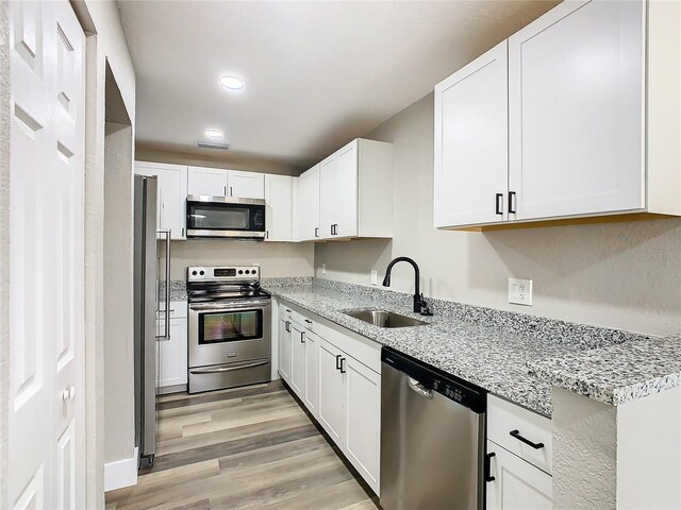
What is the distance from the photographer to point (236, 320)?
3371 mm

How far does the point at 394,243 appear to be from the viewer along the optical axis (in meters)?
2.75

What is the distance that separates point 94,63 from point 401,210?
1.99m

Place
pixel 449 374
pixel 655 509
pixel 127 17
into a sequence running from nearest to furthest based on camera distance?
pixel 655 509 < pixel 449 374 < pixel 127 17

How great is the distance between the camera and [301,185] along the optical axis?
12.4ft

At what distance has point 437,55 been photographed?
187 centimetres

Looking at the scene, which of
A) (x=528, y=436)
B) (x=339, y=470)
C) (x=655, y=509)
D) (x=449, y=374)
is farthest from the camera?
(x=339, y=470)

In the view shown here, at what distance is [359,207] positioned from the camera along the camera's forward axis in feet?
8.67

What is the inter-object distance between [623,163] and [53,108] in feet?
5.13

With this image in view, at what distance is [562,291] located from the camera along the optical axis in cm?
154

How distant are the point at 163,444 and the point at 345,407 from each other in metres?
1.32

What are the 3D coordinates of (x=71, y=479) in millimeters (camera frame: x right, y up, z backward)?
(-783, -656, -1031)

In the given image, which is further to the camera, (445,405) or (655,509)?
(445,405)

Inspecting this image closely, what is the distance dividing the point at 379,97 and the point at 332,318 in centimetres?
151

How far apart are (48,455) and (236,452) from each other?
1657mm

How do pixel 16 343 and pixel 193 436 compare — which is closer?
pixel 16 343

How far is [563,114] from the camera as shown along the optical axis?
1.23m

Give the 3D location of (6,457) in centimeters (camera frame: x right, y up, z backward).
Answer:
(-57, -35, -60)

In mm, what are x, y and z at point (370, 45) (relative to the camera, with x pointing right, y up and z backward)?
(153, 1061, -1787)

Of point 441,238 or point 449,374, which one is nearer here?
point 449,374

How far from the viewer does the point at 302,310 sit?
287 cm

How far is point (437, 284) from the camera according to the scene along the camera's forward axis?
2.29m

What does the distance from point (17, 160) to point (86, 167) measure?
491mm
